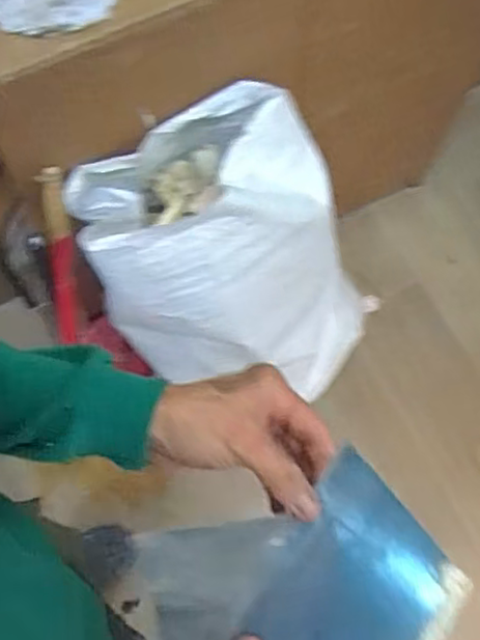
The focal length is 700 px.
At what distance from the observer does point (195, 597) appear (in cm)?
42.5

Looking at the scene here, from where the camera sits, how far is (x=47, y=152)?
36.06 inches

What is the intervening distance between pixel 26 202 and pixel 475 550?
1053 mm

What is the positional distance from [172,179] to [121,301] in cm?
19.1

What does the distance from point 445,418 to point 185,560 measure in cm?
114.8

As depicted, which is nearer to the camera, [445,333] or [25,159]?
[25,159]

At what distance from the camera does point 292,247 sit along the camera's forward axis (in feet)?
3.13

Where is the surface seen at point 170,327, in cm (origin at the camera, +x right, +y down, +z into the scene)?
(-9.8, 0.9, 98.6)

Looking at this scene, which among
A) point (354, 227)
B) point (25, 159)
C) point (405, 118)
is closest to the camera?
point (25, 159)

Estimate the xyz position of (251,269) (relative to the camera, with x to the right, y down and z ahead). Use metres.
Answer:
(0.014, -0.068, 0.926)

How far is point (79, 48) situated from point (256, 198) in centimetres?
26.9

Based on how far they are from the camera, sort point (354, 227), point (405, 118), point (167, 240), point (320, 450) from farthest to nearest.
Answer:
point (354, 227), point (405, 118), point (167, 240), point (320, 450)

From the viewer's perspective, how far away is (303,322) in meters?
1.07

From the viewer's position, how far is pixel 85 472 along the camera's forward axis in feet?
4.59

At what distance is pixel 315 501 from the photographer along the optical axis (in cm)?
43.0

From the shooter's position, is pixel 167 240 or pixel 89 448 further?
pixel 167 240

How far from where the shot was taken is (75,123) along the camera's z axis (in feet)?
2.86

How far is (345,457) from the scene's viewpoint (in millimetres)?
440

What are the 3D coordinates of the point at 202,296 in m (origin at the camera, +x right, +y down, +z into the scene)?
(-0.050, -0.032, 0.932)

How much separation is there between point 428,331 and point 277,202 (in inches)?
29.85

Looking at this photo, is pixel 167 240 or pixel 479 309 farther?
pixel 479 309

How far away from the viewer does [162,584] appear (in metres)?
0.43

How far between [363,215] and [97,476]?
2.534 ft
